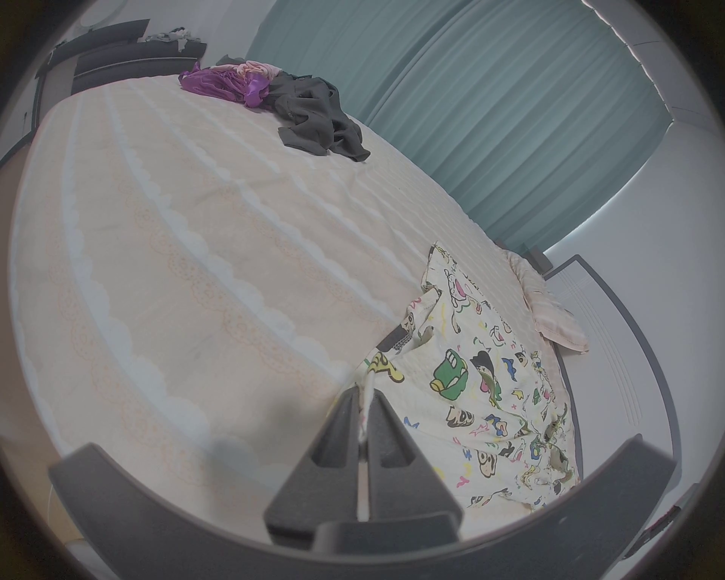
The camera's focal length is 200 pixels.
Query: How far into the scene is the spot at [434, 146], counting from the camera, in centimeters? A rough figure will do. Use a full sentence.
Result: The spot at [434, 146] is at a depth of 116 centimetres.
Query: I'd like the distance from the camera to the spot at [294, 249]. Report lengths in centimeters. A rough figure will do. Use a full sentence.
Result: From where the picture was taken, the spot at [294, 249] is about 16 centimetres away.
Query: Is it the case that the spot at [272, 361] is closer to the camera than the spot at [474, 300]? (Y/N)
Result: Y
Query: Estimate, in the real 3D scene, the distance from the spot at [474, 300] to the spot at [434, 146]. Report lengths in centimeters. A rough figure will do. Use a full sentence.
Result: In the real scene, the spot at [474, 300] and the spot at [434, 146] are separated by 139 centimetres, point to point.
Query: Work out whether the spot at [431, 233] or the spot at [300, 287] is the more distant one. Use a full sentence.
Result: Out of the spot at [431, 233] and the spot at [300, 287], the one further from the camera is the spot at [431, 233].
